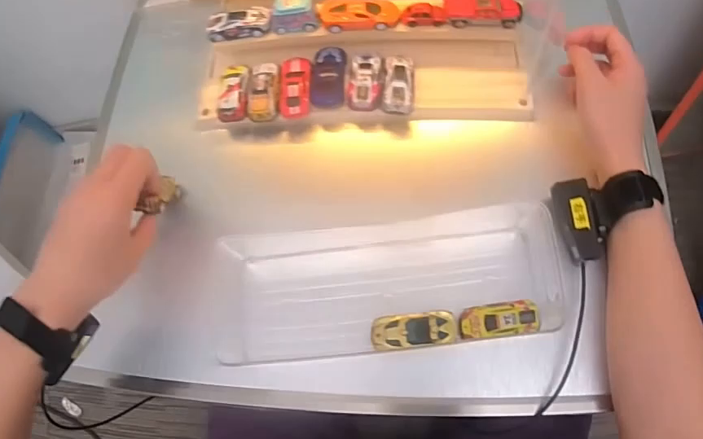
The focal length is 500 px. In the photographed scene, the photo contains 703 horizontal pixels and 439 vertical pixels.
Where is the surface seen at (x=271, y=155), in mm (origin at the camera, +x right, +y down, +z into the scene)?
(-77, -61, 476)

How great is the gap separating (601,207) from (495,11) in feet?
0.651

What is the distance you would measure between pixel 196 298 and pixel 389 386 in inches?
7.53

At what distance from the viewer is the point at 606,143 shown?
0.382m

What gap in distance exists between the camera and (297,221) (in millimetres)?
462

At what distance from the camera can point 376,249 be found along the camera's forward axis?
0.426 metres

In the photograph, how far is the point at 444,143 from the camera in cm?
46.7

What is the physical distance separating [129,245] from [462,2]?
356mm

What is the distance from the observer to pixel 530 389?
0.381 metres

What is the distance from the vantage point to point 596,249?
377 mm

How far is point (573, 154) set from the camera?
0.449 meters

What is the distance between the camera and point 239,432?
1.442ft

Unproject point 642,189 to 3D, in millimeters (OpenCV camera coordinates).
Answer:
(234, -27, 354)

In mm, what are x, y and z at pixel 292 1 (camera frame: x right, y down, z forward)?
(-53, -201, 430)

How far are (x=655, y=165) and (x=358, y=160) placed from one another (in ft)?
0.959

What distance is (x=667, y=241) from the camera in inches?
13.57

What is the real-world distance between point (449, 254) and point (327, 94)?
18.4 centimetres
